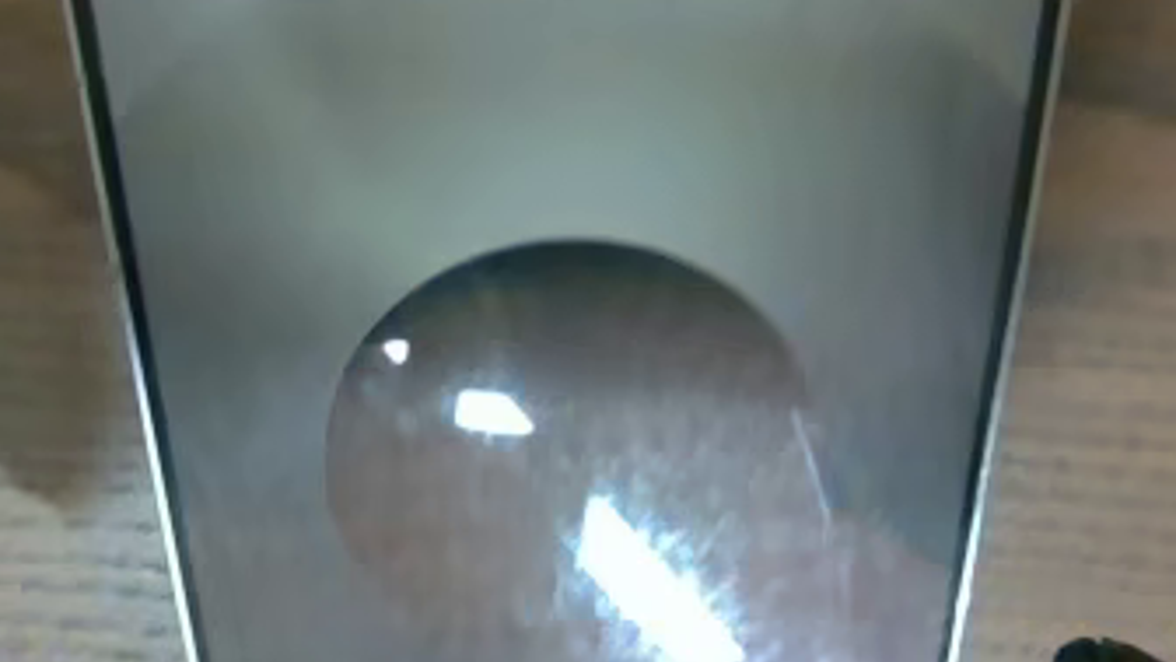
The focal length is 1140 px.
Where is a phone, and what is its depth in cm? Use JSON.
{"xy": [568, 145], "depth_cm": 10.2}
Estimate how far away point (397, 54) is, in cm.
9.7
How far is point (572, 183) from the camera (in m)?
0.103
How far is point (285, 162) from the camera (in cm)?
10.0
